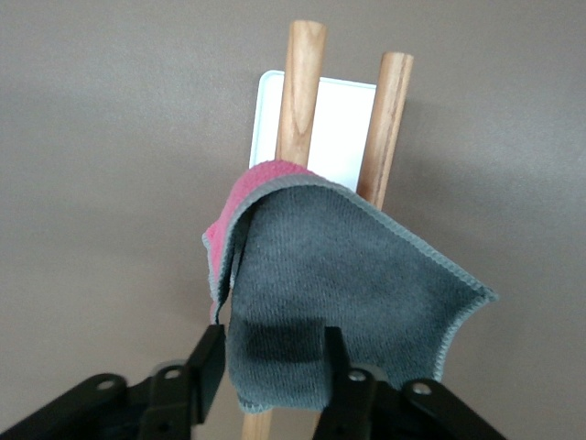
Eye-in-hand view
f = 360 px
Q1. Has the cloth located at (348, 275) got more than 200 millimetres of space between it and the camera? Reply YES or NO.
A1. NO

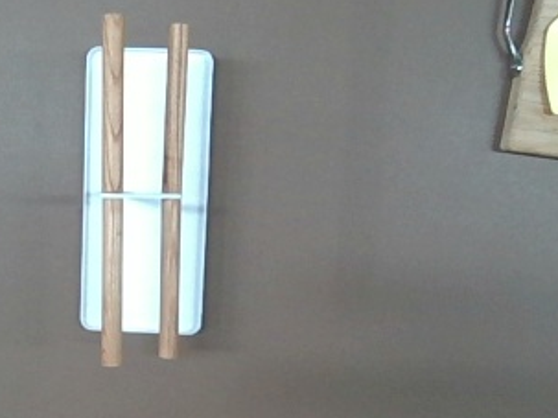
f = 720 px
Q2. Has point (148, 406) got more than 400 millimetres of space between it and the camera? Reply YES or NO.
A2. YES

